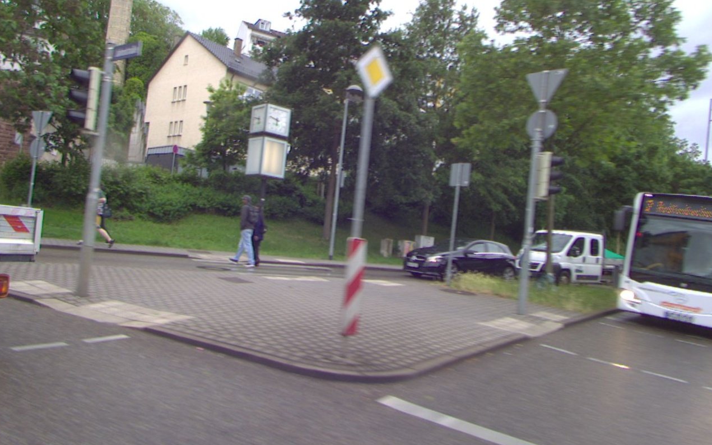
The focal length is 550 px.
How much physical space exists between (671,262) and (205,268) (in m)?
11.6

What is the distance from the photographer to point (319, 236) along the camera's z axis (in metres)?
26.5

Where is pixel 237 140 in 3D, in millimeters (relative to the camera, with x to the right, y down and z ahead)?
(-5912, -3893, 27230)

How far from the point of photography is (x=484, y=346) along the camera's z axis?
756cm

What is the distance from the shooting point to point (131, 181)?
2278cm

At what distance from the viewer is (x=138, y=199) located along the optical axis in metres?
24.9

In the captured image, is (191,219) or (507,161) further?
(507,161)

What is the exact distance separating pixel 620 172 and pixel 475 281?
20.6 metres

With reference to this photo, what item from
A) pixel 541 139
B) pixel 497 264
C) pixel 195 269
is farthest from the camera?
pixel 497 264

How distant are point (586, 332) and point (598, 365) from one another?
2898 millimetres

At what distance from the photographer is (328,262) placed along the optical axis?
64.9ft

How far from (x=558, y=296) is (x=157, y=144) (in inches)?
1566

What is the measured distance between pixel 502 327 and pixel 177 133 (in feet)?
130

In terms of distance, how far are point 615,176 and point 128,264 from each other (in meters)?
27.3

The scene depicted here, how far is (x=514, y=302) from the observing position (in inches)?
518

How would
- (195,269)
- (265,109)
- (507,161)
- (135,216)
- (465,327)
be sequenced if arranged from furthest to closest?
(507,161)
(135,216)
(265,109)
(195,269)
(465,327)

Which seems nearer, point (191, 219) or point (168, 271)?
point (168, 271)

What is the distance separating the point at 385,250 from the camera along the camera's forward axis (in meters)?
26.7

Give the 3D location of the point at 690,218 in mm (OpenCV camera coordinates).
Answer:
(7152, -83, 12151)

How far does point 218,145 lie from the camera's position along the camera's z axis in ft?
87.5

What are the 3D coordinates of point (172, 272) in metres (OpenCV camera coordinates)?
(-4.16, 1.07, 12.34)

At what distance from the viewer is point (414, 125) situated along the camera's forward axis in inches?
926
